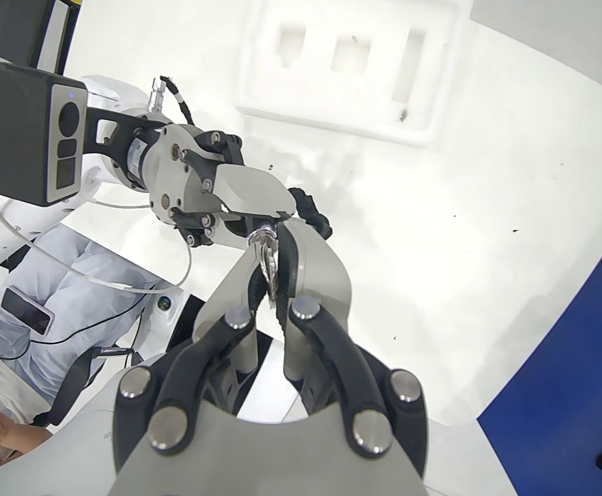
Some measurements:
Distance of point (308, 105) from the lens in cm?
Approx. 39.6 centimeters.
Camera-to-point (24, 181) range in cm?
Approx. 12.3 centimeters.
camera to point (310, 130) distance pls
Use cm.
Approx. 43.7 centimeters.
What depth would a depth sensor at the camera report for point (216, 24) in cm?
Approx. 41.5 centimeters.
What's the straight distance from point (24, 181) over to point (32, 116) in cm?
Approx. 3.4 centimeters.
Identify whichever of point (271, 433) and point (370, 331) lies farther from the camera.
Point (370, 331).
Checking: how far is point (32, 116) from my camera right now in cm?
Approx. 11.2 centimeters.
